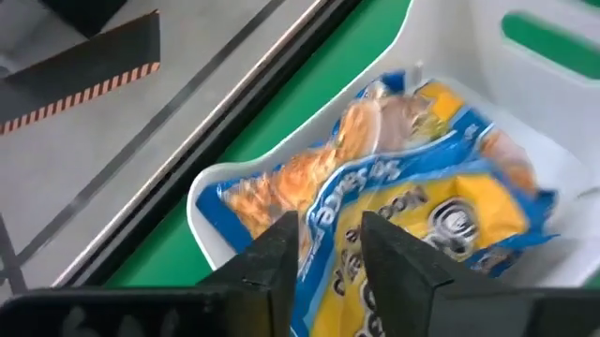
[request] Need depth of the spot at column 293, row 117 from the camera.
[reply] 257 millimeters.
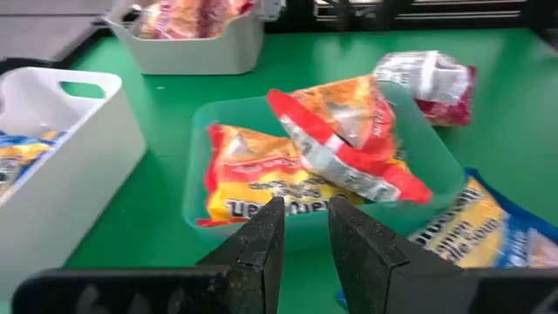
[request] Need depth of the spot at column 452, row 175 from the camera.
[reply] 183 millimeters.
